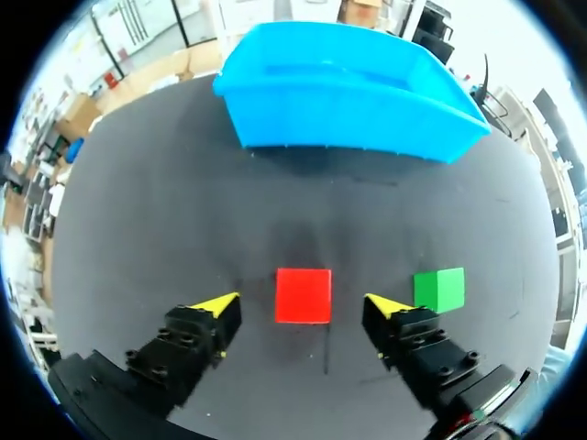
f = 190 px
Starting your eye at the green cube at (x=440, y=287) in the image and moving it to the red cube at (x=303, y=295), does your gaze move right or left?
left

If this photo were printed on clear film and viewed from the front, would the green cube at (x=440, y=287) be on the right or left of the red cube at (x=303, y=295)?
right

